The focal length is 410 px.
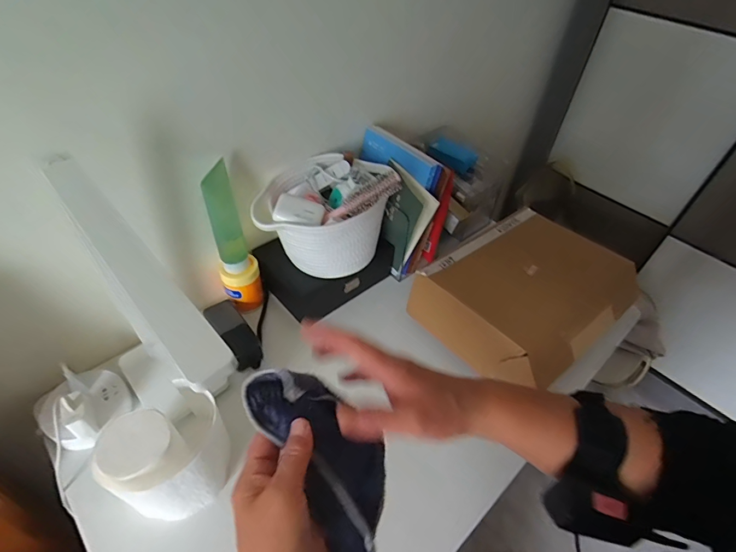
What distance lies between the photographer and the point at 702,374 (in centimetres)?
144.2

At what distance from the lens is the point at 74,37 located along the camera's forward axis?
49.7 centimetres

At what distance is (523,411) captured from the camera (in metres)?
0.316

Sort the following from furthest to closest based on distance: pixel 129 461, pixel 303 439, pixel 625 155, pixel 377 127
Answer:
1. pixel 625 155
2. pixel 377 127
3. pixel 129 461
4. pixel 303 439

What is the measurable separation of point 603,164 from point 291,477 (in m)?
1.521

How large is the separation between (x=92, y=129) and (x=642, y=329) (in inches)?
54.07

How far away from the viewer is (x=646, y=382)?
156.3 centimetres

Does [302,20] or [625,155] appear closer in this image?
[302,20]

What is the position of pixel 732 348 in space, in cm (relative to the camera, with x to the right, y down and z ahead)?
(121.5, 24.3, 135.4)

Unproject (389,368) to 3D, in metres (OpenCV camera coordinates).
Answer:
(0.016, 0.072, 0.317)

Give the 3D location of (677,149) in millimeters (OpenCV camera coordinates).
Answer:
(930, -381, 1224)

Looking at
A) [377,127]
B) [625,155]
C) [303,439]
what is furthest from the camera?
[625,155]

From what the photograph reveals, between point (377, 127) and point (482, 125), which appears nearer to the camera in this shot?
point (377, 127)

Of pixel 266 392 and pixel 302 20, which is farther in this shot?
pixel 302 20

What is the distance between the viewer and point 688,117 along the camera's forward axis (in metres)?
1.115

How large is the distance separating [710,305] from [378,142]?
1.256 metres

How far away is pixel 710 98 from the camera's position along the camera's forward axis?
3.426ft

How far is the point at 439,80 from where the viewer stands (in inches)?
60.58

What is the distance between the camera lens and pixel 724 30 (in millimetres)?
1023

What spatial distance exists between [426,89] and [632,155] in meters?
0.758

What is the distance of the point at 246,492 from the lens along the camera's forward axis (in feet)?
0.929

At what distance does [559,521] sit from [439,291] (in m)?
0.498

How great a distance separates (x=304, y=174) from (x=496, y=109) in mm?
1063
